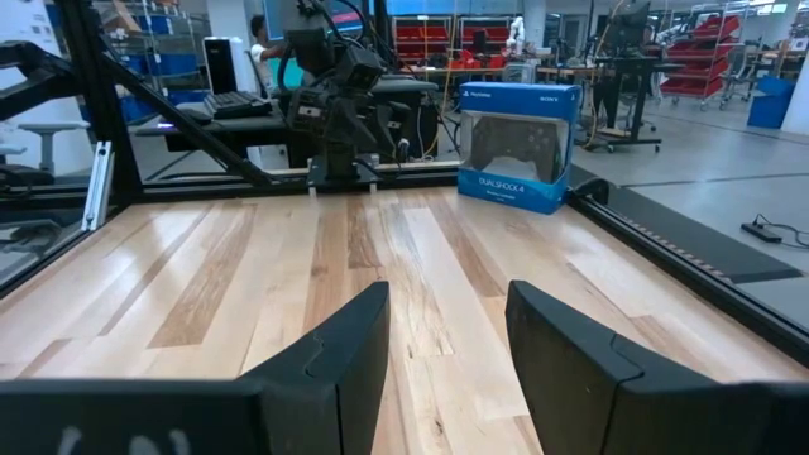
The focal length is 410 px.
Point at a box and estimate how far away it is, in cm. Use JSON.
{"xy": [518, 115], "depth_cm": 62.3}
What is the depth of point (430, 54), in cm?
415.3
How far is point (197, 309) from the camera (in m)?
0.427
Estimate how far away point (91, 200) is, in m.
0.598
